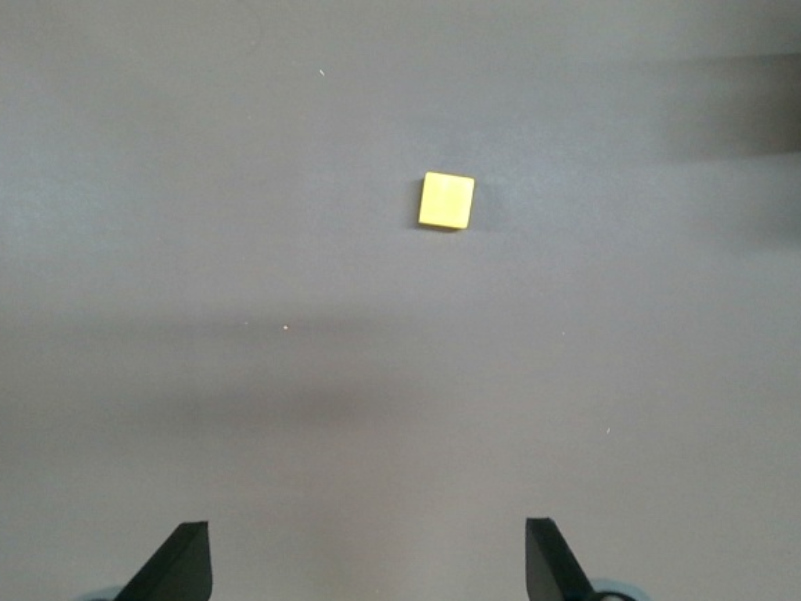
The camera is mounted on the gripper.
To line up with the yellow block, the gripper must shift right.
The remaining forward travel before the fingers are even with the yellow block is 415 millimeters.
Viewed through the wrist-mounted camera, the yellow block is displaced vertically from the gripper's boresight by 159 millimeters up.
